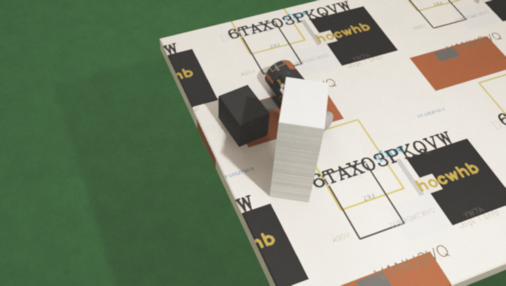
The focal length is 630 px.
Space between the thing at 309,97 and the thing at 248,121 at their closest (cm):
3.8
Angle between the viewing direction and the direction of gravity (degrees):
38
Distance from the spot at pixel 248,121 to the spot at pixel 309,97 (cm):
15.0
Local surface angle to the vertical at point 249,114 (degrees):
90
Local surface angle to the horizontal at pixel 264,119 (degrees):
89
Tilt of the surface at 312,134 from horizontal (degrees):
90
